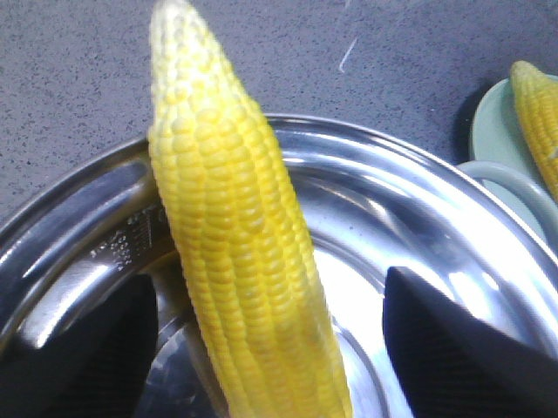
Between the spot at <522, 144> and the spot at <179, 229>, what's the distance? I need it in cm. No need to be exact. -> 33 cm
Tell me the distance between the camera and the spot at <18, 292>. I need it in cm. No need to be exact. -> 13 cm
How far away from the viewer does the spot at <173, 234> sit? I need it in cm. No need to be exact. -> 13 cm
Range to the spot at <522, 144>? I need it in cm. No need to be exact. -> 36 cm
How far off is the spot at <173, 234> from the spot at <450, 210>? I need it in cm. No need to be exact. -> 12 cm
